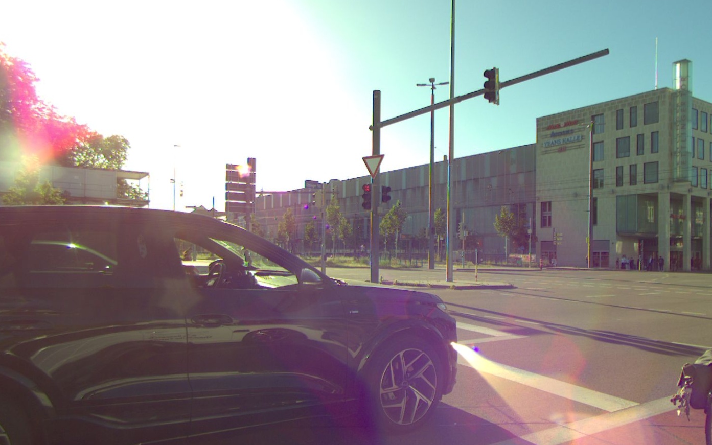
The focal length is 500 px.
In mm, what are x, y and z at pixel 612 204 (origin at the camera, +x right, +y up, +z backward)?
(32948, 2240, -65330)

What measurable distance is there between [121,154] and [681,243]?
72.1 metres

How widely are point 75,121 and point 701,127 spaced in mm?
81455

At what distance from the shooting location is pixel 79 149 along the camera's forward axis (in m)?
60.7

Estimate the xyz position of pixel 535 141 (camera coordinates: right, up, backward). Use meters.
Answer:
(26.39, 11.36, -74.63)

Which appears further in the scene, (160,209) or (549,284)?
(549,284)

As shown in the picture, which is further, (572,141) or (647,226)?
(572,141)

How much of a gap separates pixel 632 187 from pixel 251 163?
5105 cm

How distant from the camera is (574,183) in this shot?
69460 millimetres

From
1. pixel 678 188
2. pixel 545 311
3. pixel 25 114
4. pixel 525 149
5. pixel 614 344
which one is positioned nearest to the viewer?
pixel 614 344

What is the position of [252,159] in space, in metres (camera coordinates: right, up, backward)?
(-6.92, 4.02, -33.57)

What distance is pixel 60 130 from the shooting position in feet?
171

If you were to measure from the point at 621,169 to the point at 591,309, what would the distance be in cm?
6104

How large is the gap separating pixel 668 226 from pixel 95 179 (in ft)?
227

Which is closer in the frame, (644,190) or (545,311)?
(545,311)

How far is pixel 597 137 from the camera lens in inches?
2648

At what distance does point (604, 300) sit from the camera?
1339cm

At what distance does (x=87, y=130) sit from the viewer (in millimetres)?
66382

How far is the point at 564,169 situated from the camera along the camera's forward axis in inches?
2791

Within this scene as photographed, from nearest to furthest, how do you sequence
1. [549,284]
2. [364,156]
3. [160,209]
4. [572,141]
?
[160,209] → [364,156] → [549,284] → [572,141]

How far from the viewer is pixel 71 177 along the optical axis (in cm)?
4403

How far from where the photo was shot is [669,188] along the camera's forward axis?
2458 inches

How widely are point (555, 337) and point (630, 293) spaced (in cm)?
957
